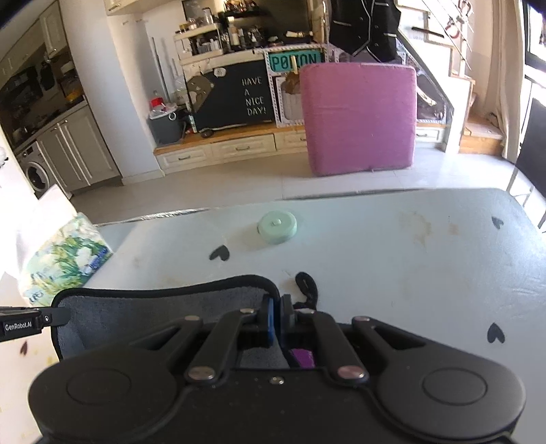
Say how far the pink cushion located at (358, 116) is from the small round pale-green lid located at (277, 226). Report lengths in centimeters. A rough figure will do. About 134 cm.
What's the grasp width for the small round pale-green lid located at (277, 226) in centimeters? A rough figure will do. About 5 cm.
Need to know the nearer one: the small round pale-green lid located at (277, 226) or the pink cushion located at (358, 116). The small round pale-green lid.
